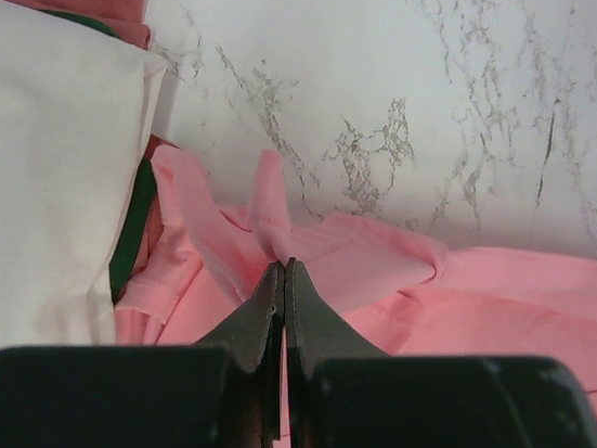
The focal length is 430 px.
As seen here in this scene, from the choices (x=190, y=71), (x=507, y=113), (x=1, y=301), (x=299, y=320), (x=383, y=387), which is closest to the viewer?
(x=383, y=387)

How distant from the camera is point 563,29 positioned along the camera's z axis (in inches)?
14.92

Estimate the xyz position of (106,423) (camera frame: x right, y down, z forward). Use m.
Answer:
(-0.014, 0.014, 0.030)

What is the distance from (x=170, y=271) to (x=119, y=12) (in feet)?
0.533

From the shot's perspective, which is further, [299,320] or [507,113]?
[507,113]

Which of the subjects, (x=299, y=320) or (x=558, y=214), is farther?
(x=558, y=214)

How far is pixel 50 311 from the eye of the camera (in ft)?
0.707

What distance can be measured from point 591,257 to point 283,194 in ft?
1.133

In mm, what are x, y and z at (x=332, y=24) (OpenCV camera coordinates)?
(25, -148, 312)

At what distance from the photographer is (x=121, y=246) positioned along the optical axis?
24.9cm

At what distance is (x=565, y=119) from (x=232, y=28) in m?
0.304

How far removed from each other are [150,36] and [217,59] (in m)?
0.046

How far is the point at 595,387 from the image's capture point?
378mm

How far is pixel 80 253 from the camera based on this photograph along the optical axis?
218mm

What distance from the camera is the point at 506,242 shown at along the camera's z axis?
36.8 centimetres

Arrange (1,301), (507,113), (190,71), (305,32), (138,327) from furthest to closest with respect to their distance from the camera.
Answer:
(507,113) → (305,32) → (190,71) → (138,327) → (1,301)

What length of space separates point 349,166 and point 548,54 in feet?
0.718

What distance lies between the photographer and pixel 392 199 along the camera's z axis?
1.091 ft

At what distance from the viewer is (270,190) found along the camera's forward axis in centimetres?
19.7

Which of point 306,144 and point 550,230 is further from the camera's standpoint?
point 550,230

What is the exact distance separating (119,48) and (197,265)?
12.9cm

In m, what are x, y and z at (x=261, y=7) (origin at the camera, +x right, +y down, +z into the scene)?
(-0.026, -0.153, 0.295)

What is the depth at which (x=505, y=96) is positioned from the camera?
14.25 inches
